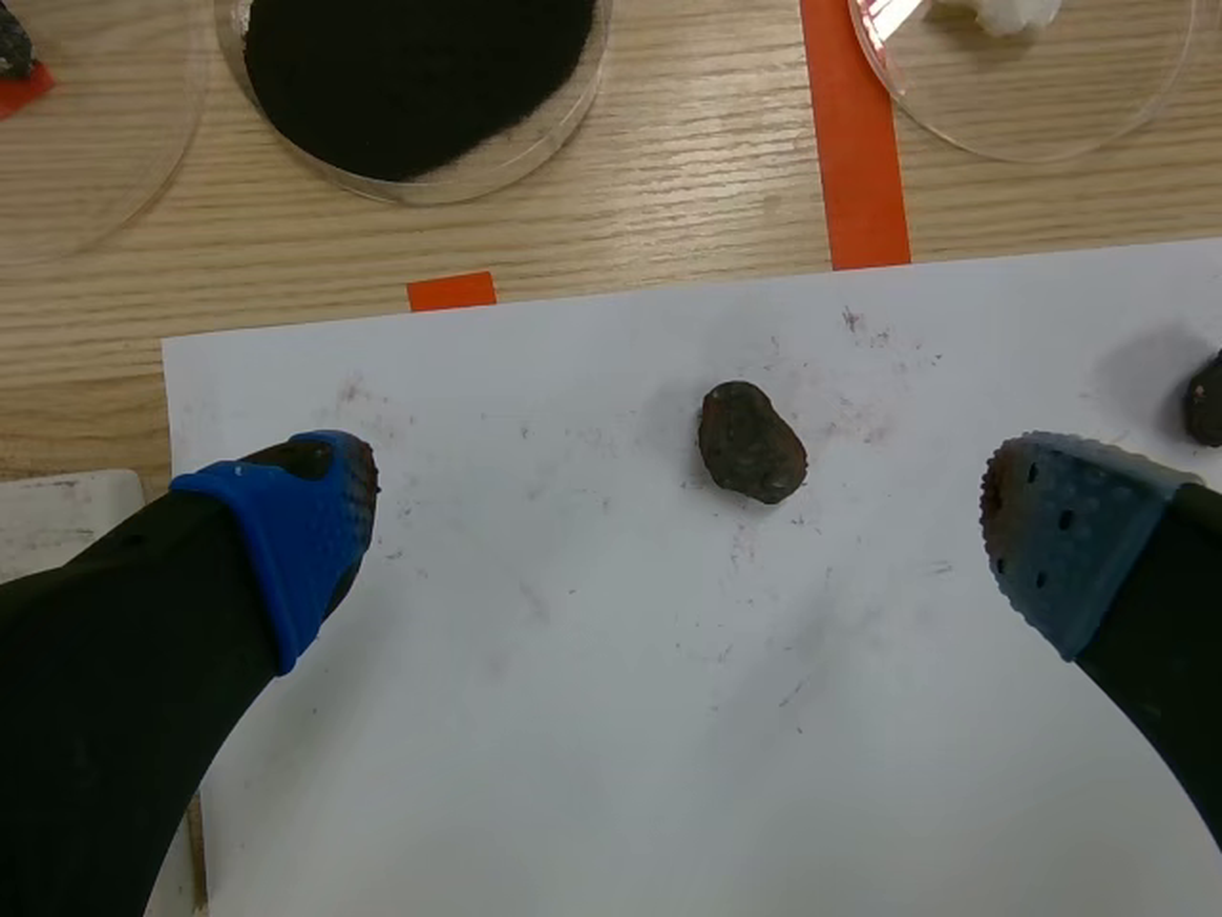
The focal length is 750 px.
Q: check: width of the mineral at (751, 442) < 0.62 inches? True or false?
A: False
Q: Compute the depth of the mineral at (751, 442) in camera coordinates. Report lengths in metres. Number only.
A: 0.155
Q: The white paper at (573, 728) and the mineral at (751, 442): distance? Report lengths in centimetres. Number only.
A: 7.9
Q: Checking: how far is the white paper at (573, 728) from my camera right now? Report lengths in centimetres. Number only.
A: 17.5
